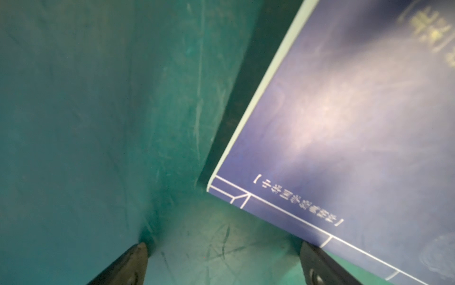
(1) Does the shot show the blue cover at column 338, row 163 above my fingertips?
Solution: Yes.
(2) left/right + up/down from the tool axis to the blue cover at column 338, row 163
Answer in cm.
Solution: Shift 5.0 cm right and 5.0 cm up.
